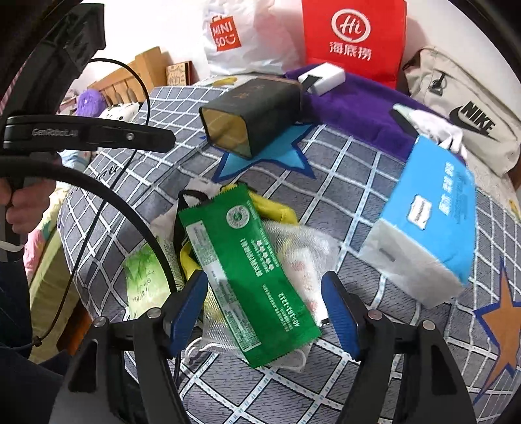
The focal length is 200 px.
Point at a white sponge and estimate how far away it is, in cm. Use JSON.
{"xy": [331, 75], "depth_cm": 28.1}
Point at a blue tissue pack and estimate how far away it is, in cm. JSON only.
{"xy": [420, 242], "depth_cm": 9.7}
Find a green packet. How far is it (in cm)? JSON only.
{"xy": [268, 318], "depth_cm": 12.4}
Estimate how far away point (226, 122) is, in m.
0.202
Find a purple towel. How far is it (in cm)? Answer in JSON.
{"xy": [357, 106], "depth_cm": 29.0}
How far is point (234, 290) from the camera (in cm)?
12.7
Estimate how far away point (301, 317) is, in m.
0.126
